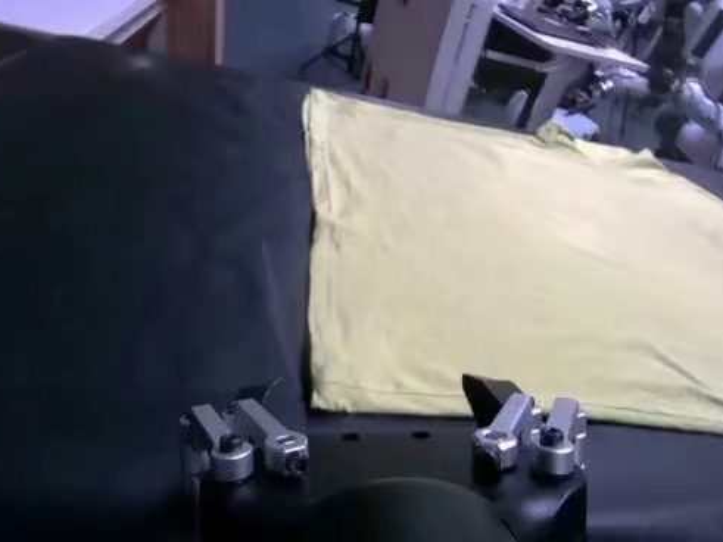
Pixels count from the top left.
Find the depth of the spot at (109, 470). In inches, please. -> 8.2 in
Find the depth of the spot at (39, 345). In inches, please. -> 9.7 in
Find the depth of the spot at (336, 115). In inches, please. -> 22.6 in
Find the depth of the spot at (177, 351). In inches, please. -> 10.4 in
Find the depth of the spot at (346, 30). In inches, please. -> 144.1 in
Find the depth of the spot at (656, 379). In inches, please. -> 13.3 in
